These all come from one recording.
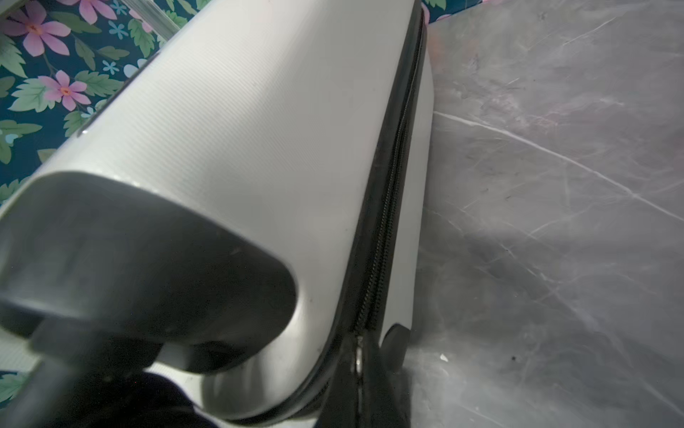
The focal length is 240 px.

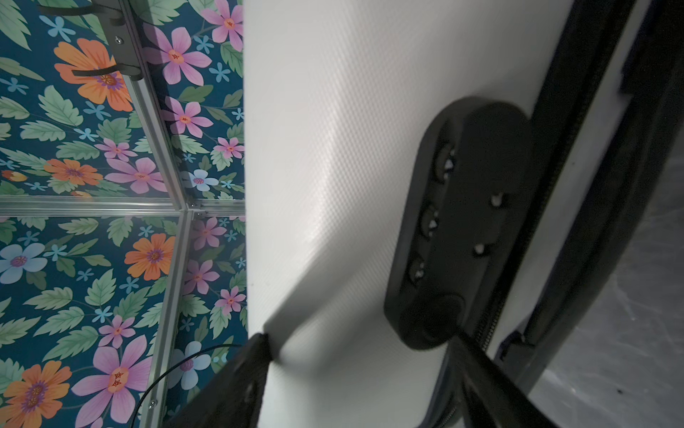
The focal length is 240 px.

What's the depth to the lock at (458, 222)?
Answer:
6.6 cm.
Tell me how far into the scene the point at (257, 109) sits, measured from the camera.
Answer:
7.7 cm.
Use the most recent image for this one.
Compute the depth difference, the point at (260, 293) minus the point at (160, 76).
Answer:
-34.8 cm.
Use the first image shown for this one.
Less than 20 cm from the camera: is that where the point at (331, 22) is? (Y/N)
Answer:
Y.
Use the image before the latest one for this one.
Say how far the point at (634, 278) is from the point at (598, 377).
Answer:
6.8 cm.
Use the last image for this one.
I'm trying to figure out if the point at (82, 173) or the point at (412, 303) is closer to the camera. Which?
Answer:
The point at (412, 303).
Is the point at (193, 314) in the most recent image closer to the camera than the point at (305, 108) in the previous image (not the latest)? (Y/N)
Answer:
N.
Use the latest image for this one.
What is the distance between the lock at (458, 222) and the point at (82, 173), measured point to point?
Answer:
79.0 cm.
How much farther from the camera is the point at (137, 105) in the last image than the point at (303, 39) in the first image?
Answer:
34.3 cm.
